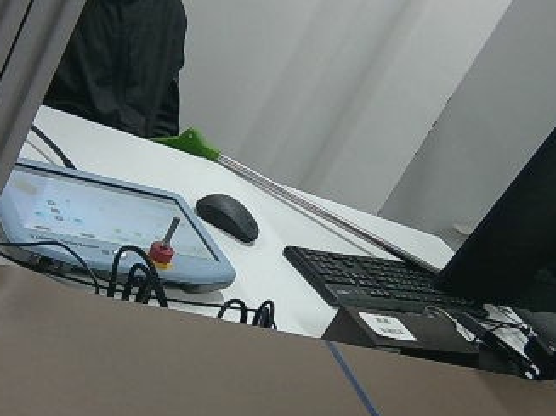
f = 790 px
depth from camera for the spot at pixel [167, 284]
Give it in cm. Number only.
95.7
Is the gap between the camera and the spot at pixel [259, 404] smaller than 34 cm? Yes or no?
No.
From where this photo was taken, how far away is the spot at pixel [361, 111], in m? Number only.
2.627
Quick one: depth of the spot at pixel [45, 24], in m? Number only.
0.516
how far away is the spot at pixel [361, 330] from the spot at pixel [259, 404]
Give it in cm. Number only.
36.1
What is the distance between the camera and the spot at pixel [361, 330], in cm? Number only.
98.7
